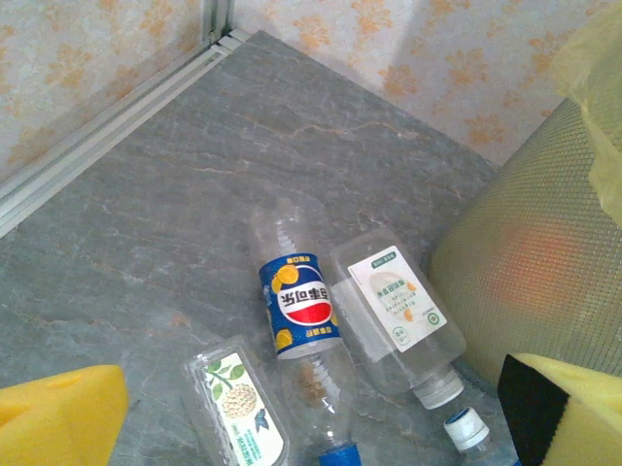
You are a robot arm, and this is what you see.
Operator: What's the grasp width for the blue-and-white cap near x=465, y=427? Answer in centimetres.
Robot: 3.0 cm wide.
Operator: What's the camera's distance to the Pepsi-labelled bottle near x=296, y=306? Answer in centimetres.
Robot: 31.1 cm or so.
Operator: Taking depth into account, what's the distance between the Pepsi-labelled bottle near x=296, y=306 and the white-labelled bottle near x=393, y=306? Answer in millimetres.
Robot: Estimated: 92 mm.
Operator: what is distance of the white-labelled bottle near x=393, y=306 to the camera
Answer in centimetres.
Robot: Somewhere near 34.3 cm.
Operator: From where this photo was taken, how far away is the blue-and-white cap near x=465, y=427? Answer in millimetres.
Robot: The blue-and-white cap near x=465, y=427 sits about 313 mm away.
